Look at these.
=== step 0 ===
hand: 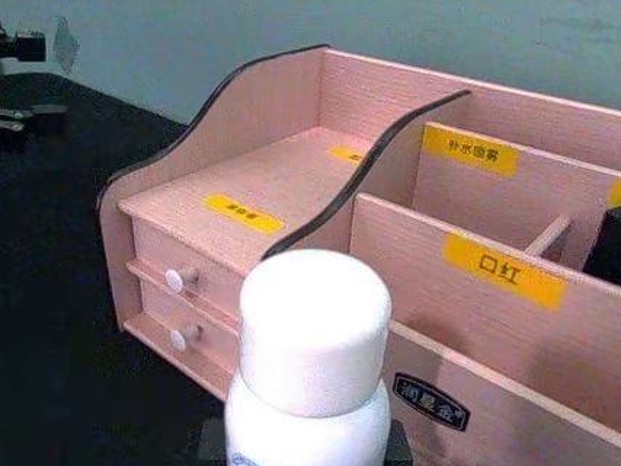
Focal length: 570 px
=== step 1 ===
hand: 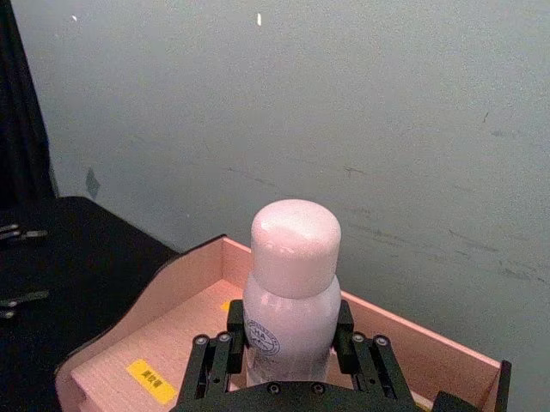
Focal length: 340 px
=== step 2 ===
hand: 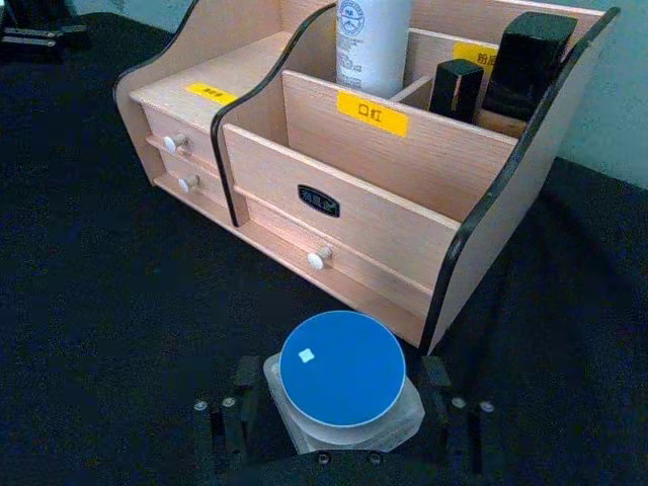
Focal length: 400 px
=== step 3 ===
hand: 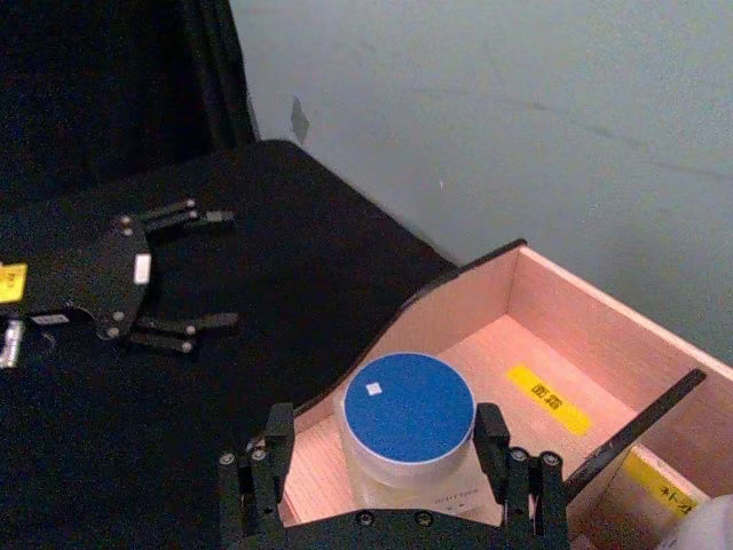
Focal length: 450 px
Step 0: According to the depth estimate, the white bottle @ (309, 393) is twelve centimetres from the camera.
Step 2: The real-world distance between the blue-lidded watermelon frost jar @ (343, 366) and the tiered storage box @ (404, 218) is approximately seven centimetres.
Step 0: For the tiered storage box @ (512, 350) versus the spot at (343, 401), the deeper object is the tiered storage box @ (512, 350).
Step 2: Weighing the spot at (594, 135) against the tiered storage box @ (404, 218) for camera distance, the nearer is the tiered storage box @ (404, 218).
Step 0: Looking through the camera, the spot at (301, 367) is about eleven centimetres away.
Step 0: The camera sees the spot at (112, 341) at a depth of thirty-three centimetres.
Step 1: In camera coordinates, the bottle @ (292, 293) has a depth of twelve centimetres.
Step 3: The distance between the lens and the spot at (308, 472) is twenty-two centimetres.
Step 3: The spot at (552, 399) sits twenty-four centimetres from the camera.
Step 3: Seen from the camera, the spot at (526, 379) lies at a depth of twenty-six centimetres.
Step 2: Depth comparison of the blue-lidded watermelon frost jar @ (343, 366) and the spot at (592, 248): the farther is the spot at (592, 248).
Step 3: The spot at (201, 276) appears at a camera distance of forty-nine centimetres.
